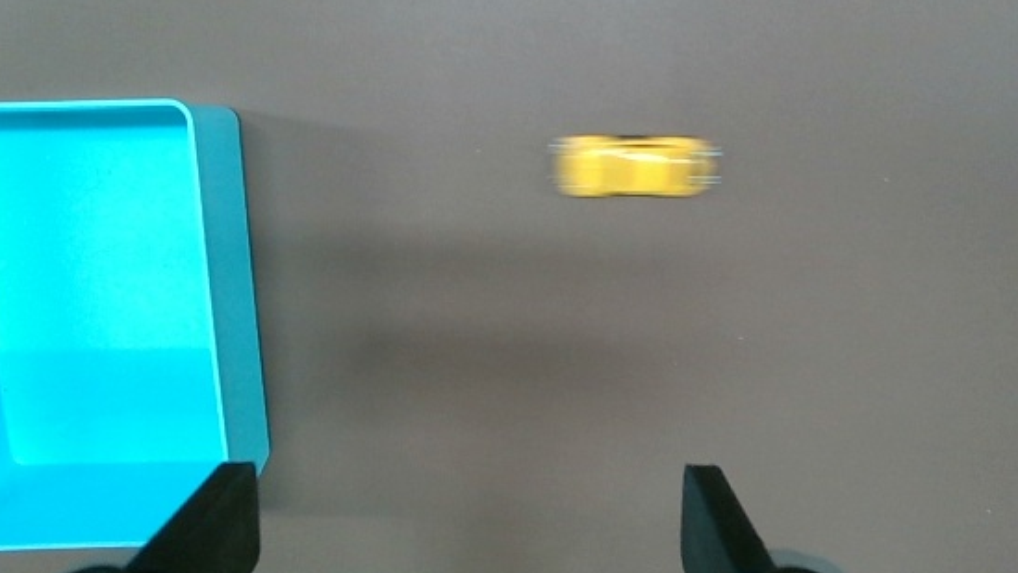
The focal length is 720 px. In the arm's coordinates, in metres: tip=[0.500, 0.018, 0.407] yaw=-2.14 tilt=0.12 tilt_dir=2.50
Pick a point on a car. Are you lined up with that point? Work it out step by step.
Car: pixel (638, 169)
Where the gripper would land: (510, 176)
Gap right in the image: about 0.100 m
Gap up in the image: about 0.005 m
Image right, in the arm's axes = (cos(yaw), sin(yaw)) = (cos(-2.14), sin(-2.14)) = (-0.539, -0.842)
Image up, in the arm's axes = (-sin(yaw), cos(yaw)) = (0.842, -0.539)
Move = gap right * image right + gap up * image up = 0.100 * (-0.539, -0.842) + 0.005 * (0.842, -0.539) = (-0.050, -0.087) m
New position = tip + move = (0.500, 0.018) + (-0.050, -0.087) = (0.450, -0.069) m
Distance to move = sqrt((-0.050)^2 + (-0.087)^2) = 0.100 m
Lined up (within 0.02 m)? 0.100 >= 0.02, so no
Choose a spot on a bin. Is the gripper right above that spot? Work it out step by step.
Bin: pixel (227, 293)
Where the gripper would land: (510, 176)
Gap right in the image: about -0.203 m
Gap up in the image: about -0.068 m
Image right, in the arm's axes = (cos(yaw), sin(yaw)) = (cos(-2.14), sin(-2.14)) = (-0.539, -0.842)
Image up, in the arm's axes = (-sin(yaw), cos(yaw)) = (0.842, -0.539)
Move = gap right * image right + gap up * image up = -0.203 * (-0.539, -0.842) + (-0.068) * (0.842, -0.539) = (0.052, 0.208) m
New position = tip + move = (0.500, 0.018) + (0.052, 0.208) = (0.552, 0.226) m
Distance to move = sqrt(0.052^2 + 0.208^2) = 0.214 m
Lined up (within 0.02 m)? 0.214 >= 0.02, so no
